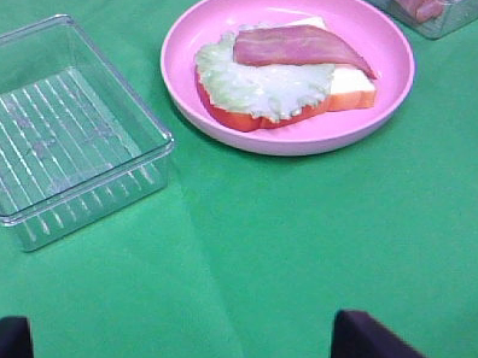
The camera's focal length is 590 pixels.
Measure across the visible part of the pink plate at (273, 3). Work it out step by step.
Physical size ~ 20.6 cm
Edges: (162, 68), (414, 68)
Apparent size = 414 - 162 = 252 px
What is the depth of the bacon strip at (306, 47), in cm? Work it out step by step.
Physical size ~ 10.5 cm
Edges: (235, 40), (358, 53)
Apparent size = sqrt((358 - 235)**2 + (53 - 40)**2) = 124 px
Depth = focal length * physical size / apparent size = 590 * 10.5 / 124 = 50.0 cm
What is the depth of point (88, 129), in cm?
50.2
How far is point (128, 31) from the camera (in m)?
0.586
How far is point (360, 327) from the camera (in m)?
0.108
